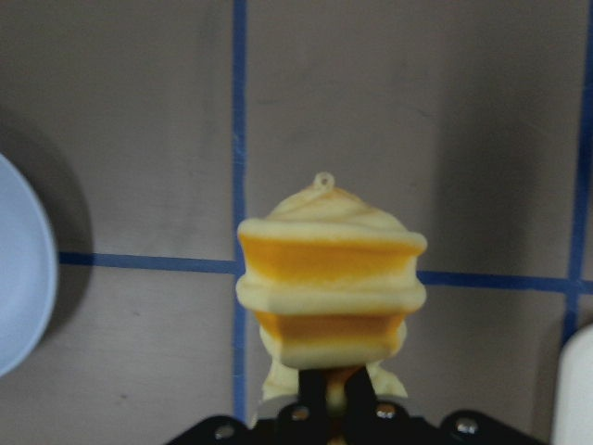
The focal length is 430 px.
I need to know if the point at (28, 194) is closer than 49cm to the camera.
Yep.
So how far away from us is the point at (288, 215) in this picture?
15.4cm.
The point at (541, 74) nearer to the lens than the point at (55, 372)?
Yep.
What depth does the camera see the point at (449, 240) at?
30.6cm.
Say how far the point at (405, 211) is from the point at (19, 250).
29.4cm.
